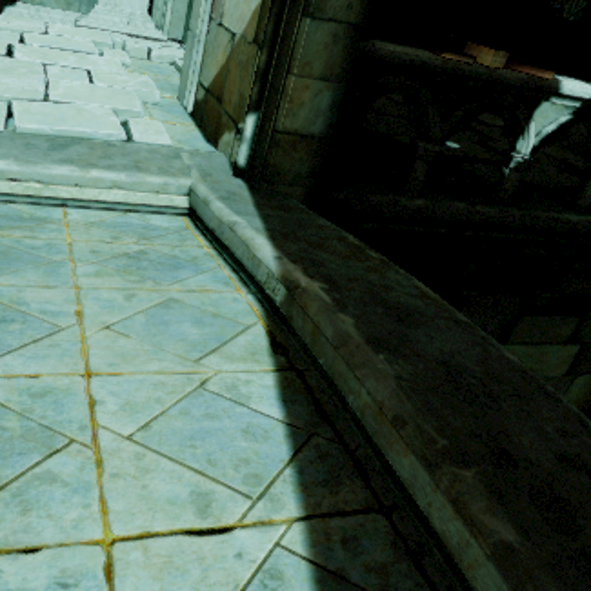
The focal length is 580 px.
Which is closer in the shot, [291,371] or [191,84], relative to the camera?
[291,371]

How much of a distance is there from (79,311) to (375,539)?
162 cm

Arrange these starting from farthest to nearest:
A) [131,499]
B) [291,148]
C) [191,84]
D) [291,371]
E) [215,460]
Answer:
1. [191,84]
2. [291,148]
3. [291,371]
4. [215,460]
5. [131,499]

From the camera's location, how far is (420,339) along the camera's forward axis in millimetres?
2480

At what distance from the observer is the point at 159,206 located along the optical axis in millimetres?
4447

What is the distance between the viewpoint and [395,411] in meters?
2.02

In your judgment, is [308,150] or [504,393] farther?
[308,150]

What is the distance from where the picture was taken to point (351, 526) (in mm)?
1949

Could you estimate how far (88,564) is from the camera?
1573 millimetres

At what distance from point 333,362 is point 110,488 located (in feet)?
3.17

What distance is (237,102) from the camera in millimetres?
4829

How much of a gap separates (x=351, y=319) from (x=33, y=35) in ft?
21.7

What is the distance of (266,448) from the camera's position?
2.15m

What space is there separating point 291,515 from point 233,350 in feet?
3.09

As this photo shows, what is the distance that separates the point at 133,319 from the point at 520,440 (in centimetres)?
169

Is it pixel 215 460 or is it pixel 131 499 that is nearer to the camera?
pixel 131 499

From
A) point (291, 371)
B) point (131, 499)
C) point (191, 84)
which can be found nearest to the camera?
point (131, 499)

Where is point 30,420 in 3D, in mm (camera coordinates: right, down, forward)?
(-923, 433, 1961)

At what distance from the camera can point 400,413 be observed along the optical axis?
2005mm

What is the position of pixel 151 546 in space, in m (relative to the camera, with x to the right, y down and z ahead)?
(-0.42, 0.71, 1.68)

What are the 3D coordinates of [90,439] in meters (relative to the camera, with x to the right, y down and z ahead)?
(-0.71, 0.49, 1.96)

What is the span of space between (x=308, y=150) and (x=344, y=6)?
1.06m

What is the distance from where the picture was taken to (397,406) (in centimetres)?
203
